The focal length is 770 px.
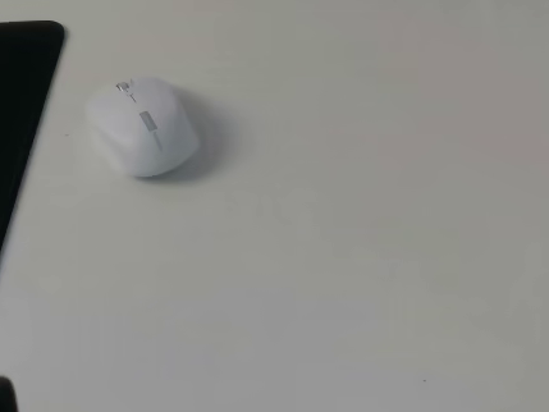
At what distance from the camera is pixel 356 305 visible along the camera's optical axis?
17.05 inches

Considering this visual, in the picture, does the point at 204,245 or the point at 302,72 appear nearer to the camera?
the point at 204,245

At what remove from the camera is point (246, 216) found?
1.578 ft

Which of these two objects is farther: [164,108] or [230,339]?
[164,108]

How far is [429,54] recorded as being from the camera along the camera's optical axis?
566 mm

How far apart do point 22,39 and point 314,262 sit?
0.319 m

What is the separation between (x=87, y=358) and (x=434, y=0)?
38.2 cm

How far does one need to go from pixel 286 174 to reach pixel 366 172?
5.2 cm

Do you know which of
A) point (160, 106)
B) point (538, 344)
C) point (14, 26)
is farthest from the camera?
point (14, 26)

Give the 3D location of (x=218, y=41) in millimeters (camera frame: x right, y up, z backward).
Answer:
(-43, 127, -596)

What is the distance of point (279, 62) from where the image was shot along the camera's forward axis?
57.4cm

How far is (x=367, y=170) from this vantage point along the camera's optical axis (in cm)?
49.7

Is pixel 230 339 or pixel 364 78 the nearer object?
pixel 230 339

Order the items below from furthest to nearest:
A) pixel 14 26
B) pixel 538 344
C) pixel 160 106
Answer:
pixel 14 26 → pixel 160 106 → pixel 538 344

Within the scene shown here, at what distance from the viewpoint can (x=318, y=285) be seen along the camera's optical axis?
443mm

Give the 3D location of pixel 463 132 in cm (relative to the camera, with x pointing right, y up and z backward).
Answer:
(12.7, 4.9, -51.3)

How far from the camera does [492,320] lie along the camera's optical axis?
1.377ft

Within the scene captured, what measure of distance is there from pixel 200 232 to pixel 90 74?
18.1 centimetres

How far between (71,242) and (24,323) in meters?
0.059

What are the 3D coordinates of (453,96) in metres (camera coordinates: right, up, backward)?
(0.125, 0.076, -0.535)

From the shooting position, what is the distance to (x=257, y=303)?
17.29 inches

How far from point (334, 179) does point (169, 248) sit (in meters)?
0.114

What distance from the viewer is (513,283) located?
43.3cm
